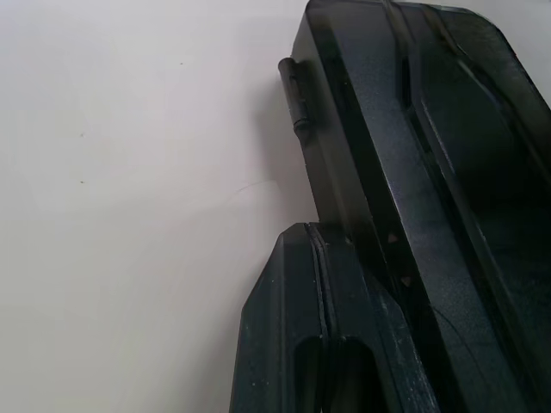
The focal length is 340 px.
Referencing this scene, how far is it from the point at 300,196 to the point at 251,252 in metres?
0.03

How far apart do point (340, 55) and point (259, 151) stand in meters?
0.04

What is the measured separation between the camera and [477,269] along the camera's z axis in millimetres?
70

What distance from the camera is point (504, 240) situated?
0.242ft

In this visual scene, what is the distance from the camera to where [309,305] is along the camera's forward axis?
6.0 centimetres

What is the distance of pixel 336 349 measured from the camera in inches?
2.22

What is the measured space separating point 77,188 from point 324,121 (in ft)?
0.24

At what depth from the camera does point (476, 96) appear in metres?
0.10

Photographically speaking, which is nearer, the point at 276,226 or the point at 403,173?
the point at 403,173

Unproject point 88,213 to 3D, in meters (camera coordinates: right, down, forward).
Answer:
(-0.052, 0.002, 0.094)

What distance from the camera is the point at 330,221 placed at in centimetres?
9.5

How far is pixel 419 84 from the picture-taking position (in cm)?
9.3

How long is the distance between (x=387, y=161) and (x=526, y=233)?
3.5 centimetres

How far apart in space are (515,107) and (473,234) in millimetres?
51

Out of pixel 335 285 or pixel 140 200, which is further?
pixel 140 200

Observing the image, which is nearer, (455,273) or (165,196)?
(455,273)

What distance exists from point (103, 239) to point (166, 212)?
1.8 cm

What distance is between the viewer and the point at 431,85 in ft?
0.31

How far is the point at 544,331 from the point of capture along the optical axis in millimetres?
64

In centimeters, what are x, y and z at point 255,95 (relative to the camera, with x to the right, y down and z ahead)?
(-0.7, -4.1, 12.3)

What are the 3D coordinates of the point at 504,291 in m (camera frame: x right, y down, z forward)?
(0.046, 0.017, 0.068)
